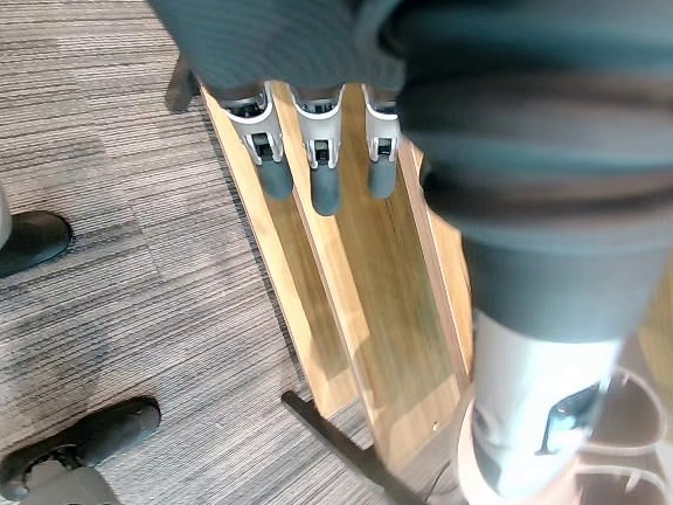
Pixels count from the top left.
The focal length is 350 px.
camera depth of the spot at x=76, y=402: 483 millimeters
the spot at x=272, y=52 depth from viewpoint: 63 millimeters
the spot at x=286, y=344 → the spot at x=30, y=49 length: 548 millimeters
range to the spot at x=485, y=423: 62 millimeters
depth reading for the spot at x=29, y=417: 455 millimeters
the spot at x=286, y=344 depth (from camera): 638 millimeters
measured depth of the spot at x=30, y=49: 457 millimeters
